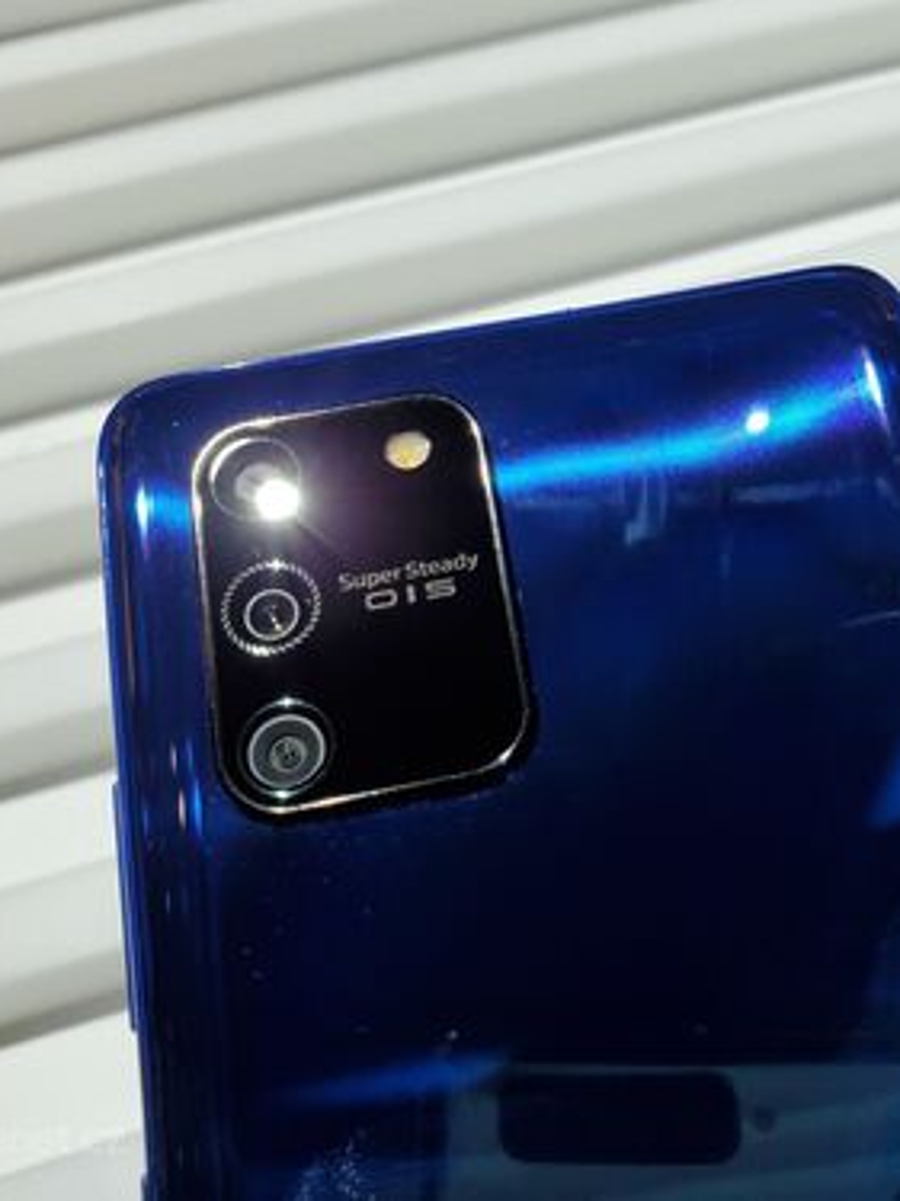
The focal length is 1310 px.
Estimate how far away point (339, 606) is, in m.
0.108
